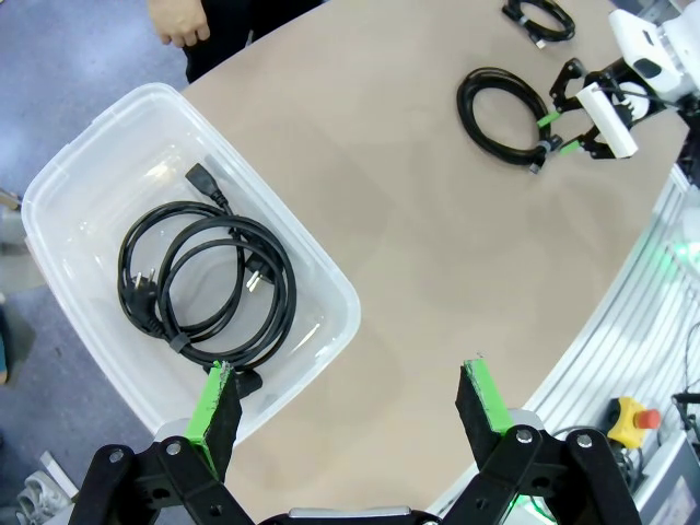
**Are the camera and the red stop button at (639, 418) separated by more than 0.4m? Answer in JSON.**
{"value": true}

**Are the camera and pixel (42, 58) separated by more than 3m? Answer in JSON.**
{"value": false}

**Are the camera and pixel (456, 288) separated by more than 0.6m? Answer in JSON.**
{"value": false}

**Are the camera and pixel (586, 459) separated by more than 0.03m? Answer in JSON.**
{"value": true}

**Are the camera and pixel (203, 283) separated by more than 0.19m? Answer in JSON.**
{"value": true}

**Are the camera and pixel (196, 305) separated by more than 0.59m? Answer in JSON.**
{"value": false}

